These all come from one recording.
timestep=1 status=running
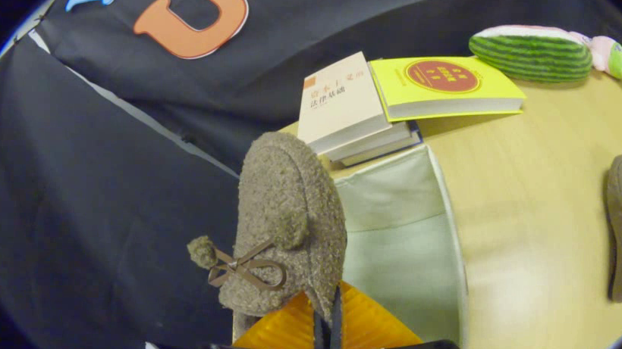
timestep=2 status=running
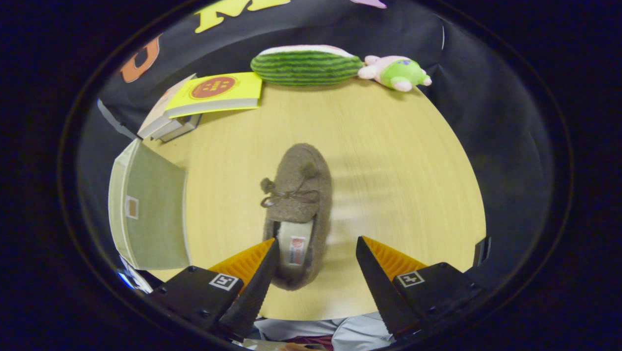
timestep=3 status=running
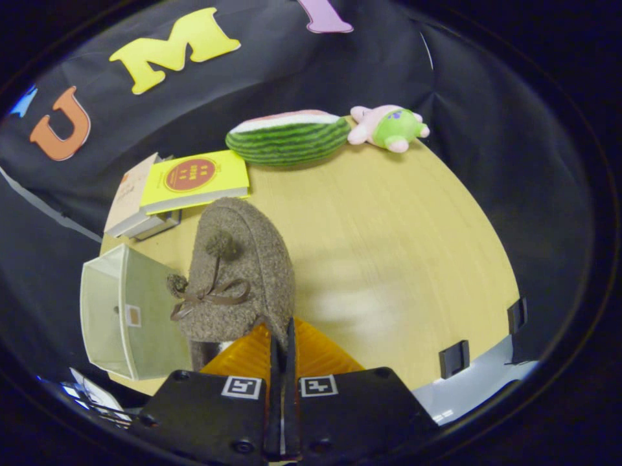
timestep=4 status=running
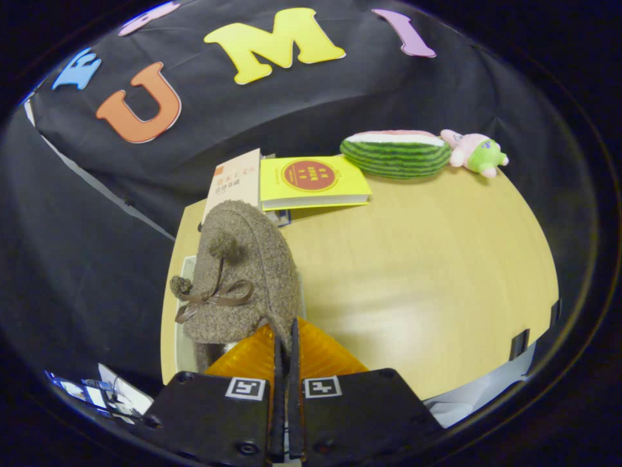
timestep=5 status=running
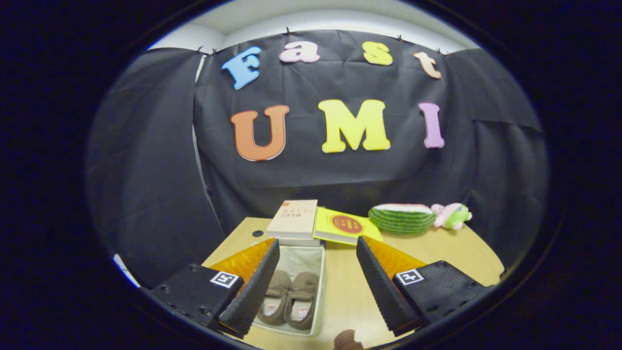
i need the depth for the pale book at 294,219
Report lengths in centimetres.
57.4cm
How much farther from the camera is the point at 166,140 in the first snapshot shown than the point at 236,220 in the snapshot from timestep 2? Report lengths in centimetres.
50.9cm
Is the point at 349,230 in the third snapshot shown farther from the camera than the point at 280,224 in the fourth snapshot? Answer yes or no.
No
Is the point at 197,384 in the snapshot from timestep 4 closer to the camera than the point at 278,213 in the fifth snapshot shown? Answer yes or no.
Yes
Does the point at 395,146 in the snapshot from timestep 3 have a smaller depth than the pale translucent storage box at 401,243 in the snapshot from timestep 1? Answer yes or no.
No
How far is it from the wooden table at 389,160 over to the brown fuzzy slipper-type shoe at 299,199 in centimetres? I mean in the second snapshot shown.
19.6cm
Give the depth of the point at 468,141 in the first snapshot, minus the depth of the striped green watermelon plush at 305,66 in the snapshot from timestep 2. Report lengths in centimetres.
8.3cm
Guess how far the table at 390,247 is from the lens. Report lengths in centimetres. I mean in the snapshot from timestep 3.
36.7cm
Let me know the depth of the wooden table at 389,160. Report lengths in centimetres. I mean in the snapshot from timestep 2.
27.7cm
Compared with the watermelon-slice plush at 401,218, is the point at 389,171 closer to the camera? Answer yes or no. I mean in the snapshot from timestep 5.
No
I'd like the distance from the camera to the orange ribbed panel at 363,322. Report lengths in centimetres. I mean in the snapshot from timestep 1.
9.0cm
